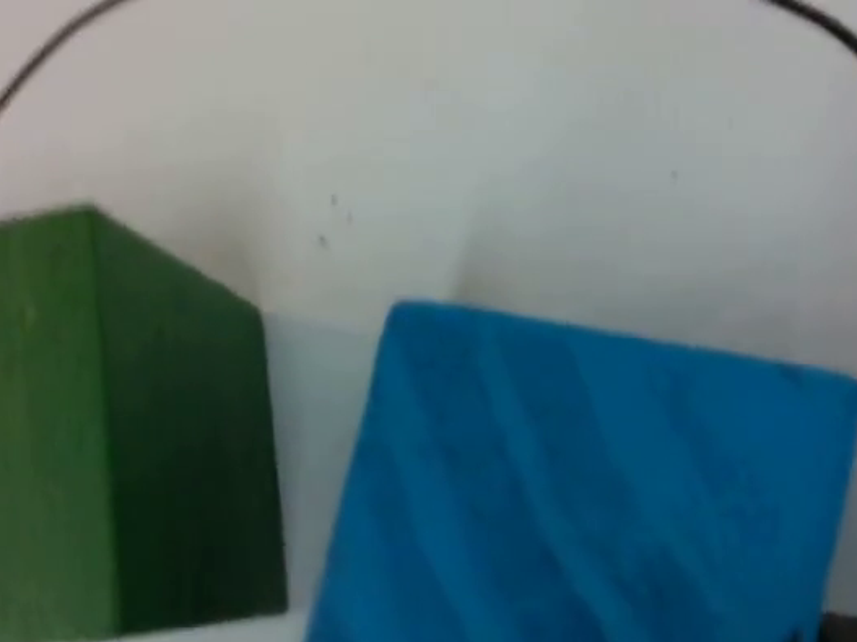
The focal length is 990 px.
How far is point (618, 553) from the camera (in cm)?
9.8
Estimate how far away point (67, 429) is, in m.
0.110
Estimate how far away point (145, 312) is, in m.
0.123
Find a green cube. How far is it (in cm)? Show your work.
Position in the image: (114, 421)
Opposite edges: (102, 213), (128, 633)
Apparent size = √((128 - 102)² + (633 - 213)²) = 421 px
Real size ≈ 4.8 cm
Depth = focal length × real size / apparent size = 990 × 4.8 / 421 = 11.3 cm
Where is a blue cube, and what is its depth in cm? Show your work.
Position in the image: (569, 555)
Opposite edges: (335, 525), (820, 611)
Apparent size = √((820 - 335)² + (611 - 525)²) = 493 px
Real size ≈ 4.9 cm
Depth = focal length × real size / apparent size = 990 × 4.9 / 493 = 9.8 cm
